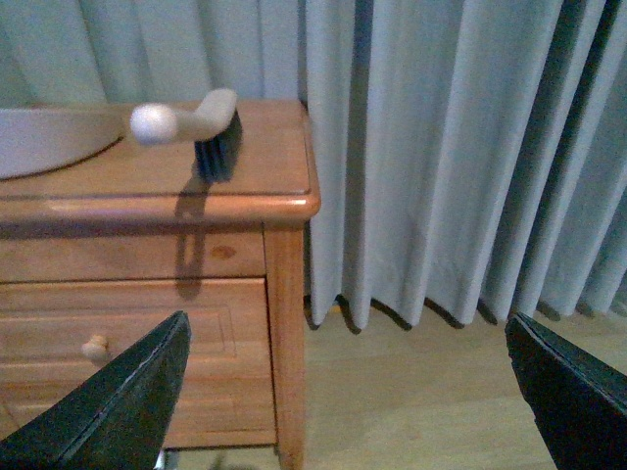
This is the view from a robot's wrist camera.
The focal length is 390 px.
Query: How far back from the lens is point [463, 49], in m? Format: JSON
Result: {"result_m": 0.596}
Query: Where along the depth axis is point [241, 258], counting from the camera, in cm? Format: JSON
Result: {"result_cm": 38.1}
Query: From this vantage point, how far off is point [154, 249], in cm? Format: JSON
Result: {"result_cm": 37.2}
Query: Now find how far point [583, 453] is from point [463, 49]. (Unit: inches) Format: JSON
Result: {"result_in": 25.3}
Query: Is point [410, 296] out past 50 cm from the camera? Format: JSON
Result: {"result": true}
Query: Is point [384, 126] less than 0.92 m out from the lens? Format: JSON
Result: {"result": true}
